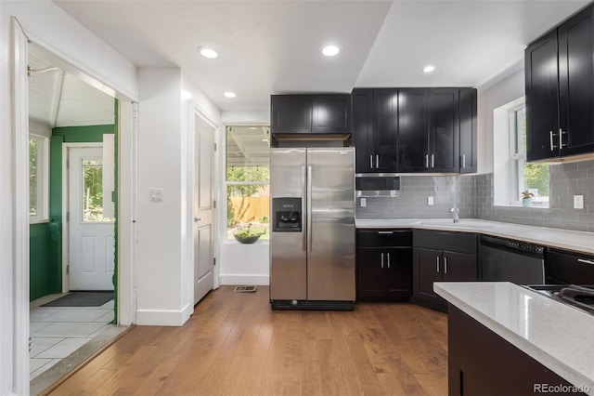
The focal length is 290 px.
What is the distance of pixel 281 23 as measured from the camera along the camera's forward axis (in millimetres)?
1994

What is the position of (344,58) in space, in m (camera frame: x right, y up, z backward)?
(0.41, 1.19, -2.47)

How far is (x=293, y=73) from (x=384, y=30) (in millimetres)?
915

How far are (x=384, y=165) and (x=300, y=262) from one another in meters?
1.57

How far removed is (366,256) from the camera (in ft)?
11.0

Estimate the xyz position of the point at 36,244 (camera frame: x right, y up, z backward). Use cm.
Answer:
(-330, -58, -368)

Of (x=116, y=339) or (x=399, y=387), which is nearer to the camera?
(x=399, y=387)

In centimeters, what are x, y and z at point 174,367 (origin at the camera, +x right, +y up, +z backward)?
(-89, -122, -209)

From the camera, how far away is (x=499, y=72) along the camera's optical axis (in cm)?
305

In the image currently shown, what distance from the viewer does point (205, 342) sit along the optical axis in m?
2.45

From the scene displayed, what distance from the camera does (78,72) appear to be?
2102 mm

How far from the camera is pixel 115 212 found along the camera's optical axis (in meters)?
2.75

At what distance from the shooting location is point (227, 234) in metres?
4.16

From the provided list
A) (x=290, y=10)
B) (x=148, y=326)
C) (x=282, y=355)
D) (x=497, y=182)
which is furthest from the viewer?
(x=497, y=182)

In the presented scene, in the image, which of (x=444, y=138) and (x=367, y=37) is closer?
(x=367, y=37)

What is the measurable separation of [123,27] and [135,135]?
0.96 meters

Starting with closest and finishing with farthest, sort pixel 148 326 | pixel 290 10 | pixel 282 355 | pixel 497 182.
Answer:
pixel 290 10 < pixel 282 355 < pixel 148 326 < pixel 497 182

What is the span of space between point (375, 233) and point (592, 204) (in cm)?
182

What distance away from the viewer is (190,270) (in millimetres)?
3010

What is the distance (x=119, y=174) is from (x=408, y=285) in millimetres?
3269

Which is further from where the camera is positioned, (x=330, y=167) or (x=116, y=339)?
(x=330, y=167)

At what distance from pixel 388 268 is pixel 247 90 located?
8.54 ft

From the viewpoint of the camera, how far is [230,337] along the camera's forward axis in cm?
253
